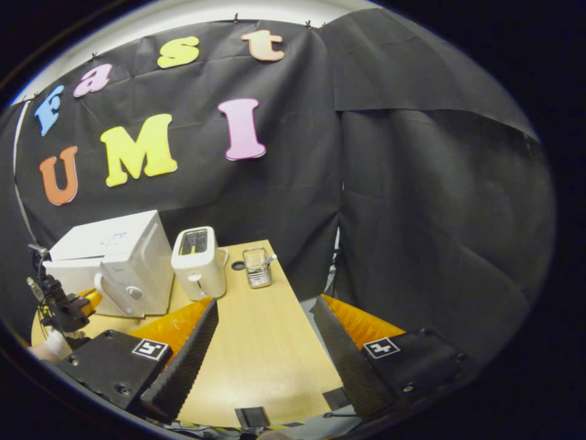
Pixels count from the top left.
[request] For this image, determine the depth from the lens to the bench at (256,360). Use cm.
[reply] 33.4 cm.
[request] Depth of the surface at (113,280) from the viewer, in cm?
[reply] 30.1 cm.
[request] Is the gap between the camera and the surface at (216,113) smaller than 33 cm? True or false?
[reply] False.
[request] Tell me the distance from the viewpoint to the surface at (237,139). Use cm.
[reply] 71.6 cm.
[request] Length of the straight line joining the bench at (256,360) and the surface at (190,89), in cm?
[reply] 109.5 cm.
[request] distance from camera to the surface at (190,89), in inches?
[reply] 22.3 in.
